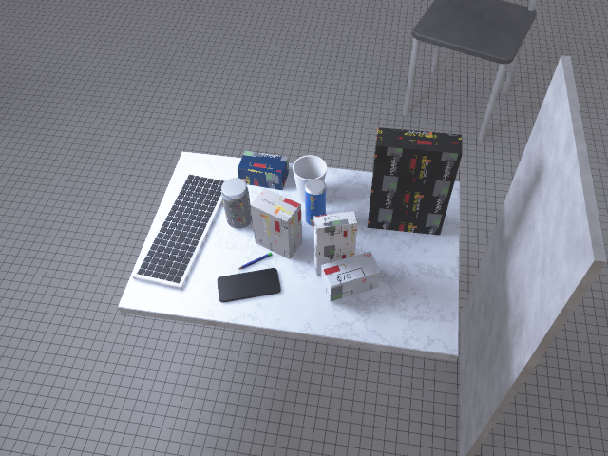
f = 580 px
i need the depth for the keyboard seen at column 181, row 233
(in m) Roughly is fine. Just the number.
Answer:
1.5
quick q: the point at column 191, row 176 under 3 metres from the cam?
Answer:
Yes.
What depth would a depth sensor at the camera report for the cup seen at column 308, row 171 in m? Roughly is fine. Just the number.
Answer:
1.6
Of the two, the point at column 465, row 163 and the box seen at column 263, row 170, which is closest to the camera?
Answer:
box seen at column 263, row 170
If I'm looking through this camera, how far away is the phone seen at column 248, row 285 in m? Roughly is fine. Just the number.
Answer:
1.4
